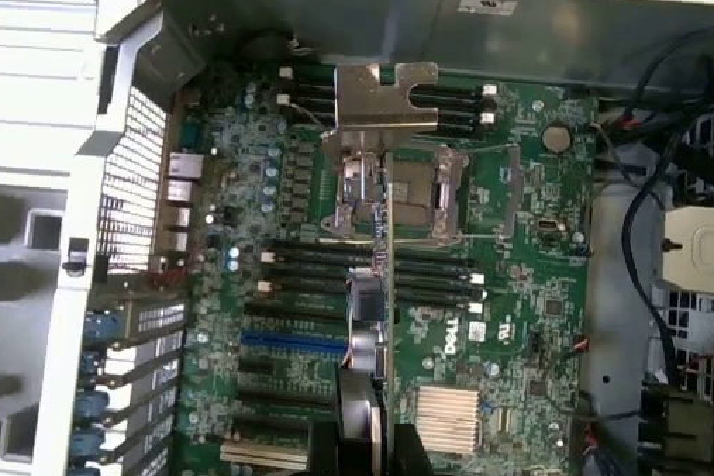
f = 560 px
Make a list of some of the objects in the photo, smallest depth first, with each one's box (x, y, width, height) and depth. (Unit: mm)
1. blue plastic part: [69, 427, 35, 31]; 281 mm
2. blue plastic part: [75, 390, 35, 31]; 281 mm
3. blue plastic part: [79, 351, 22, 25]; 285 mm
4. blue plastic part: [83, 313, 38, 31]; 285 mm
5. black cable: [621, 131, 65, 256]; 363 mm
6. blue plastic part: [241, 330, 107, 28]; 399 mm

